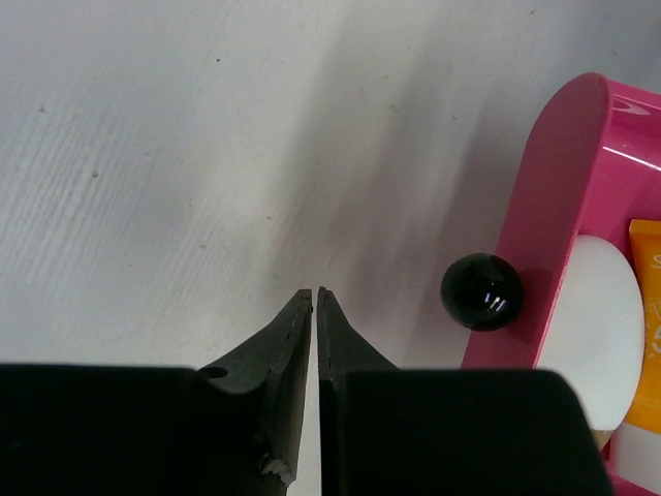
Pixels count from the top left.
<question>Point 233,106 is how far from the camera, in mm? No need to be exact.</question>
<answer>Close to 223 mm.</answer>
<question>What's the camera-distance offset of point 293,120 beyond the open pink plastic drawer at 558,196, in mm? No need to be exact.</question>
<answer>Point 293,120 is farther by 85 mm.</answer>
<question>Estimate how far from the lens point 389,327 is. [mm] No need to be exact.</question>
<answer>About 275 mm from the camera.</answer>
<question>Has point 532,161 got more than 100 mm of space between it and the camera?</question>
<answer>yes</answer>
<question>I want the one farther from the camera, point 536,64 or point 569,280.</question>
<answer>That would be point 536,64.</answer>
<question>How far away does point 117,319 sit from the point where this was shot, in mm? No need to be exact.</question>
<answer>It's about 220 mm away.</answer>
